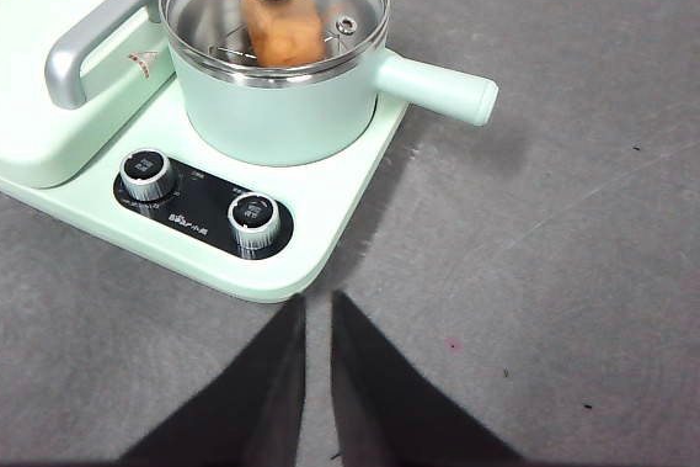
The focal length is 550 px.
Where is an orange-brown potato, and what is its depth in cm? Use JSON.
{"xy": [286, 26], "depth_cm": 37.3}
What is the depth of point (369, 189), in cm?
46.2
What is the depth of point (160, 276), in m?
0.409
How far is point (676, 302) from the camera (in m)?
0.403
